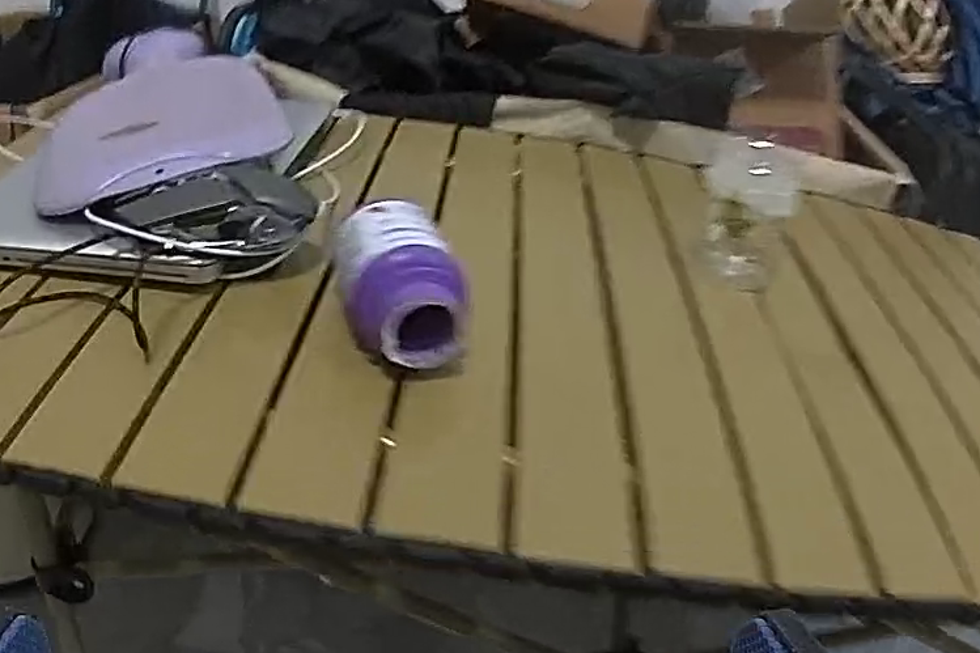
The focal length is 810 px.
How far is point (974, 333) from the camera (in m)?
0.53
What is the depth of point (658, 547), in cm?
33.4
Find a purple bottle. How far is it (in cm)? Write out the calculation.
Position in the image: (401, 284)
Edges: (341, 303), (463, 274)
Span in pixels = sqrt((463 - 341)^2 + (303 - 274)^2) = 125 px
Actual span ≈ 6.4 cm
Distance from the camera = focal length * actual span / span in pixels = 810 * 6.4 / 125 = 41.5 cm
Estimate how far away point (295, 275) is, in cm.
50.3
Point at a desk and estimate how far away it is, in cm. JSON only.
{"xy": [787, 439], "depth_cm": 40.0}
